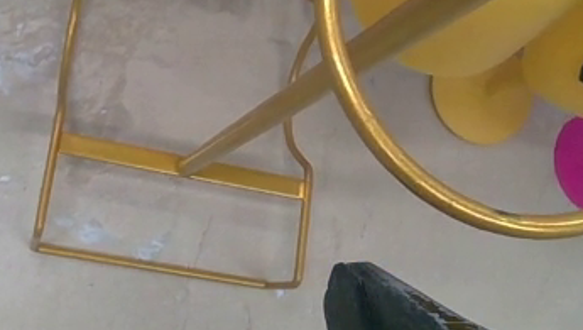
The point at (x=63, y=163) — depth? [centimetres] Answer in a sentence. From where the picture was taken, the point at (x=63, y=163) is about 42.4 centimetres away.
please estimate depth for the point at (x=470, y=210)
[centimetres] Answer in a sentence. From the viewpoint of this photo, the point at (x=470, y=210) is 13.0 centimetres away.
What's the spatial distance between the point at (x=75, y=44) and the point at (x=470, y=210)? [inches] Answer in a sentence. Between the point at (x=75, y=44) and the point at (x=470, y=210), the distance is 14.1 inches.
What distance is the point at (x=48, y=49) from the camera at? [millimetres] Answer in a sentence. The point at (x=48, y=49) lies at roughly 430 millimetres from the camera.
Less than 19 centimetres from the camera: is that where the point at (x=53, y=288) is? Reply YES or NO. NO
